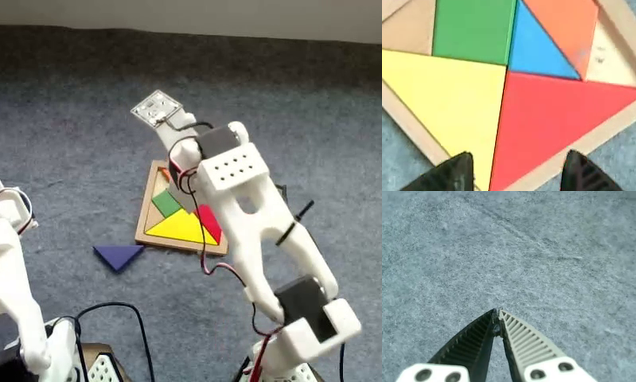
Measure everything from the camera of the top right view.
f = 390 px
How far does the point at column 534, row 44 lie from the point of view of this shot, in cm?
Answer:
18 centimetres.
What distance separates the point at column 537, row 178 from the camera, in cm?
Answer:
It's about 20 centimetres away.
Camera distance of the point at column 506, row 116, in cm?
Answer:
Maybe 19 centimetres.
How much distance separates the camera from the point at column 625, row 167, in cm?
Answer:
Roughly 21 centimetres.
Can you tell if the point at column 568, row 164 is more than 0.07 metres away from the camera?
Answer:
yep
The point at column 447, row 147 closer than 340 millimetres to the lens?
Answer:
yep
